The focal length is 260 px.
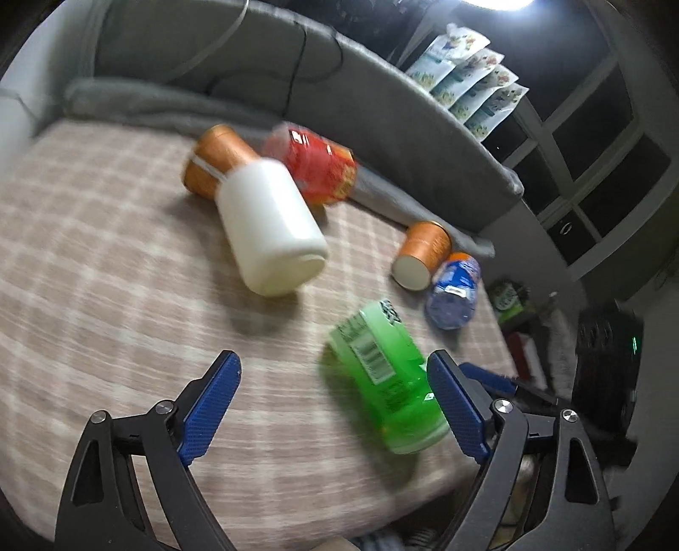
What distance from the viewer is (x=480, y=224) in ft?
1.637

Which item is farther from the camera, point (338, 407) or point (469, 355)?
point (469, 355)

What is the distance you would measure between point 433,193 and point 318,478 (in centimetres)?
45.6

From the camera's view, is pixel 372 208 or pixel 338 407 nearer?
pixel 338 407

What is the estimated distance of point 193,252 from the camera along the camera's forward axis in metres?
0.193

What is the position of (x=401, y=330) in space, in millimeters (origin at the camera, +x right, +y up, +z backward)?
(50, -36, -187)

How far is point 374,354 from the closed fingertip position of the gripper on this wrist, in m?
0.057

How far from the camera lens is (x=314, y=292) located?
243 mm

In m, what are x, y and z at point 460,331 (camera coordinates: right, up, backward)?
(0.185, -0.072, -0.349)

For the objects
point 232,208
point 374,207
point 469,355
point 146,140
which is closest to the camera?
point 232,208

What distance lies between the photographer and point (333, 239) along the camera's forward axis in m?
0.301

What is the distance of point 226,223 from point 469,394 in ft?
0.635

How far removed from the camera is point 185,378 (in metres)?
0.141

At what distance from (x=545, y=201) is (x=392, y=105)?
1.807 meters

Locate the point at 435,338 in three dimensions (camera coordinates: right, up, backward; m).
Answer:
(0.127, -0.070, -0.307)

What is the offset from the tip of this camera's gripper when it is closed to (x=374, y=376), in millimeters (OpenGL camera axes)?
(28, -32, -45)

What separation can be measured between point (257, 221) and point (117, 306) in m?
0.120

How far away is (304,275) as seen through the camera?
201 millimetres

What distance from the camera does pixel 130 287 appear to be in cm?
14.7

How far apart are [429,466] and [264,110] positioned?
0.462 m

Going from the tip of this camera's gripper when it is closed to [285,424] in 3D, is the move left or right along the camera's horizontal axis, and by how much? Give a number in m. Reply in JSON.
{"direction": "left", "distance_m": 0.034}

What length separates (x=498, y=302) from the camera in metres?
0.695

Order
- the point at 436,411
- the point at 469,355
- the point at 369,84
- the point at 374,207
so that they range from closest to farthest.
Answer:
the point at 436,411, the point at 369,84, the point at 469,355, the point at 374,207

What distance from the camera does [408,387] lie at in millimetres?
164

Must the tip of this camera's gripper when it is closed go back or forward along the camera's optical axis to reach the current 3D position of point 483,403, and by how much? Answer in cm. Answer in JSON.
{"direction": "back", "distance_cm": 5.7}

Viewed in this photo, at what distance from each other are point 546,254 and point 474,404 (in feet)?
2.664

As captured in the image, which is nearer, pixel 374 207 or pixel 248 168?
pixel 248 168
